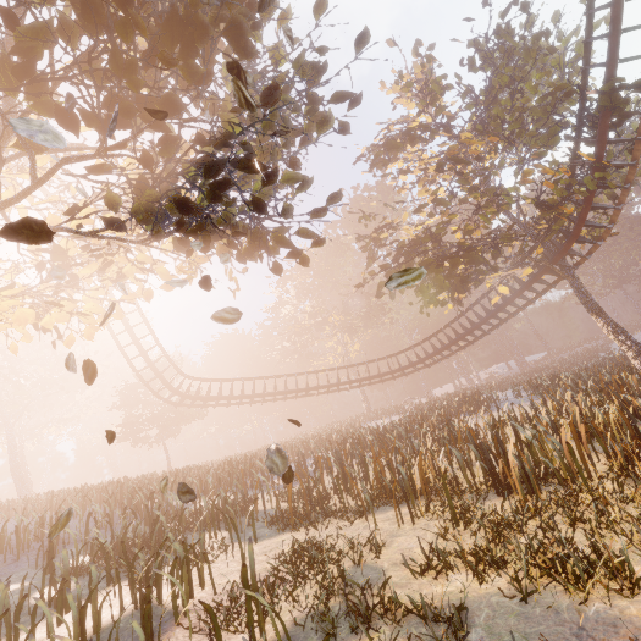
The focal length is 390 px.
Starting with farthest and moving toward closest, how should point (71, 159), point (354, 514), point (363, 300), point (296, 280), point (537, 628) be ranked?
point (296, 280) > point (363, 300) > point (354, 514) > point (71, 159) > point (537, 628)

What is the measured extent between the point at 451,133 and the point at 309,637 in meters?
21.0

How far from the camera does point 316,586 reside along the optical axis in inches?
239

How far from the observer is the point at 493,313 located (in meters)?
24.6

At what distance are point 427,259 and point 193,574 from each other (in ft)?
47.9

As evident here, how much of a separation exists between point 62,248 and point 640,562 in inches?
459

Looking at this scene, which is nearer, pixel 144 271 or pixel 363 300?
pixel 144 271

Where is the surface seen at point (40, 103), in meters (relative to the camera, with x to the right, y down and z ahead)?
(-3.42, -2.66, 4.62)

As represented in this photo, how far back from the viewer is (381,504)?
32.3 feet

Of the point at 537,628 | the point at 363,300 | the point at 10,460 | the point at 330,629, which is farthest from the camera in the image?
the point at 363,300

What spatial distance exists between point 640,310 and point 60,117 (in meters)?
99.9

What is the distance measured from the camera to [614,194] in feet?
57.5

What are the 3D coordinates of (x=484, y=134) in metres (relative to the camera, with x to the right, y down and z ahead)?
(7.05, -8.05, 16.64)

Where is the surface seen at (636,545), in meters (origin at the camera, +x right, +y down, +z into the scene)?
(3.84, 2.72, 4.91)

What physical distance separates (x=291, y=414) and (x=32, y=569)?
63.8 metres

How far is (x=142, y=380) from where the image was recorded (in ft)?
84.3

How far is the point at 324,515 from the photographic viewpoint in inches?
386

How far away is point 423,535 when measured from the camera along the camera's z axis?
23.6 ft

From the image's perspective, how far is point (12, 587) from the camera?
8929 millimetres

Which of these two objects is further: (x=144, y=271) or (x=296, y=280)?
(x=296, y=280)

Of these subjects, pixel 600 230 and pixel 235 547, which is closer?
pixel 235 547

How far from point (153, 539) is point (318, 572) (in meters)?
4.69

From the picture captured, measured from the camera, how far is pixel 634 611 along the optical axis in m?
3.73
